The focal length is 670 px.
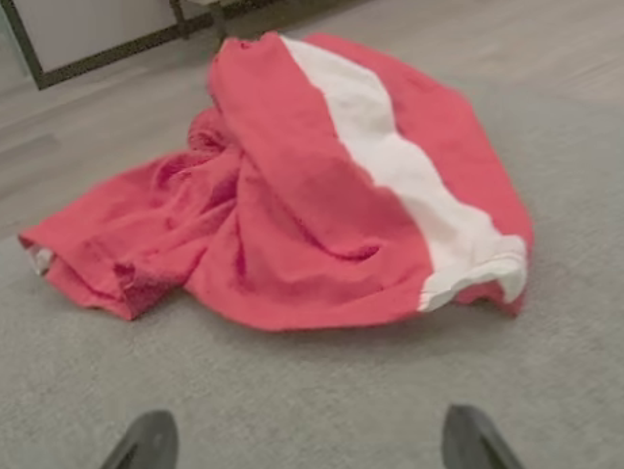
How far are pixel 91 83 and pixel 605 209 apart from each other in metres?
1.869

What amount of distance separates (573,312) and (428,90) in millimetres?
190

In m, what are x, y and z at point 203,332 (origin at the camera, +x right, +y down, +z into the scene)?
(-0.044, 0.039, 0.268)

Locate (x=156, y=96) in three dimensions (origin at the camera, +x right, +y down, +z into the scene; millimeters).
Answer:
(-383, -329, 1735)

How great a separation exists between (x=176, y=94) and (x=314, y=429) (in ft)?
5.238

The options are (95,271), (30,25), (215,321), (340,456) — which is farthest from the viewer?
(30,25)

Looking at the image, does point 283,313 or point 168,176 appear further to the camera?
point 168,176

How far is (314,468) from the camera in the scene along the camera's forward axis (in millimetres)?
195

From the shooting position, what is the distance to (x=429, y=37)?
1719 mm

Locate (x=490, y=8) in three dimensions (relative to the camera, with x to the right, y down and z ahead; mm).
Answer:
(444, -549, 1814)

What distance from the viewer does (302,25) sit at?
2022mm

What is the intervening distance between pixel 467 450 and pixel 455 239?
187 millimetres

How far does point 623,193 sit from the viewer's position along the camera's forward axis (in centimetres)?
30.0

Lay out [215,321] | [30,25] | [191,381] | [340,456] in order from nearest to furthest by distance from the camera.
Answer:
[340,456] → [191,381] → [215,321] → [30,25]

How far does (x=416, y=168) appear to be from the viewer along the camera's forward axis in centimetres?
32.2

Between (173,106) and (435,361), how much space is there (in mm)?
1518

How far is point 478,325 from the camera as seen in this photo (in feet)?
0.769

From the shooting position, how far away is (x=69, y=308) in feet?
1.029

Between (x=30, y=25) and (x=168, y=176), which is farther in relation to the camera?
(x=30, y=25)

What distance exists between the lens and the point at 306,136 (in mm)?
325

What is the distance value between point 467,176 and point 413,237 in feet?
0.181

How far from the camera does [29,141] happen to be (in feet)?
5.502

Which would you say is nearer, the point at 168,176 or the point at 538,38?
the point at 168,176
